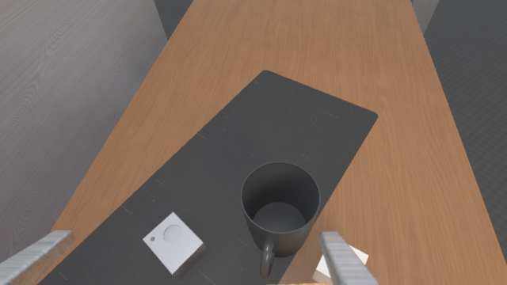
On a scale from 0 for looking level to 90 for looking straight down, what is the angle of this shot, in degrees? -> 52
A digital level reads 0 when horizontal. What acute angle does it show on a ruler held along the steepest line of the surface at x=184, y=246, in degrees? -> 0
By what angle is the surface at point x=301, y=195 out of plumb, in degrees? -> 3
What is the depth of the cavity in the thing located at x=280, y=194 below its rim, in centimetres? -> 10.5
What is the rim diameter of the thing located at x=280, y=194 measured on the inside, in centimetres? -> 9.1
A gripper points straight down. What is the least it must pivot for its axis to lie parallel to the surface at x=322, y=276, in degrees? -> 1
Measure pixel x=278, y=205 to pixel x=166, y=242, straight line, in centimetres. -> 16.9
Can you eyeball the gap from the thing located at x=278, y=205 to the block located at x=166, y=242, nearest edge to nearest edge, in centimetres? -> 6.4
